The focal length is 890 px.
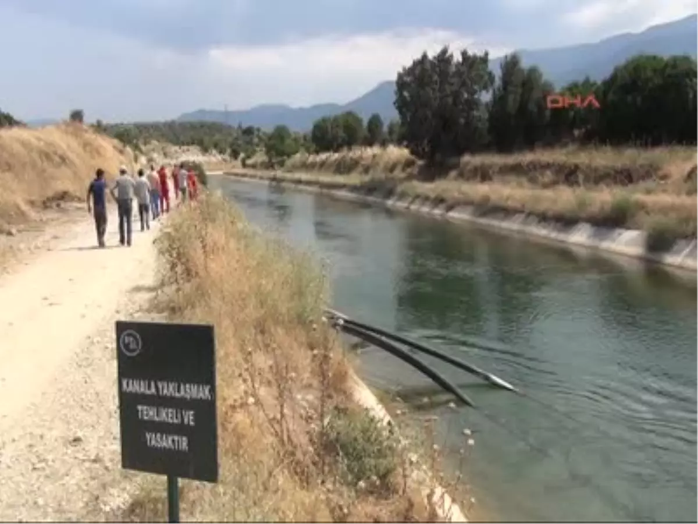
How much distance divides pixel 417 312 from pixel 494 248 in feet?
48.5

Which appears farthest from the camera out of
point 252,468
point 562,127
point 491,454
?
point 562,127

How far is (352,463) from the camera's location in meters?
8.07

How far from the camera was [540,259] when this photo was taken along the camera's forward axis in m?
32.2

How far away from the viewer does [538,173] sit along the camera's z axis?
50031 mm

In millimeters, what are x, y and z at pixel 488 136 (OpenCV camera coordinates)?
(9781, -8764, 62031)

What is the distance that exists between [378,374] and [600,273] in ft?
49.5

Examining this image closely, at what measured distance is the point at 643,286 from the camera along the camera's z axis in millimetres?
26062

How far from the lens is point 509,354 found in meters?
17.6

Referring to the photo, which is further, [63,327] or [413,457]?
[63,327]

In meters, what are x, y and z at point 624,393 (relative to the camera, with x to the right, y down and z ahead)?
(4.55, 2.18, 14.67)

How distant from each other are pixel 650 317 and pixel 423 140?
147ft

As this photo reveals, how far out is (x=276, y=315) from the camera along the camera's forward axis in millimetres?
13391

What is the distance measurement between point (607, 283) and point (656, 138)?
23812mm

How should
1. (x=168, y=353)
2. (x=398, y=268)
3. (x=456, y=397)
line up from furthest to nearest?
1. (x=398, y=268)
2. (x=456, y=397)
3. (x=168, y=353)

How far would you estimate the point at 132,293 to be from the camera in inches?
602

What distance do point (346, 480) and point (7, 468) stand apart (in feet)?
9.69

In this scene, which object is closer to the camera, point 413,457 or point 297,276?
point 413,457

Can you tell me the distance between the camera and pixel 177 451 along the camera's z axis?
5.63 meters

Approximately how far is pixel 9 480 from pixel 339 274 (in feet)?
67.6

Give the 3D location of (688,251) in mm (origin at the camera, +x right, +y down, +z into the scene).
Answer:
(11395, -341, 29734)

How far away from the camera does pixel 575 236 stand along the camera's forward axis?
120 ft

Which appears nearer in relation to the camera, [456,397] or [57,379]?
[57,379]
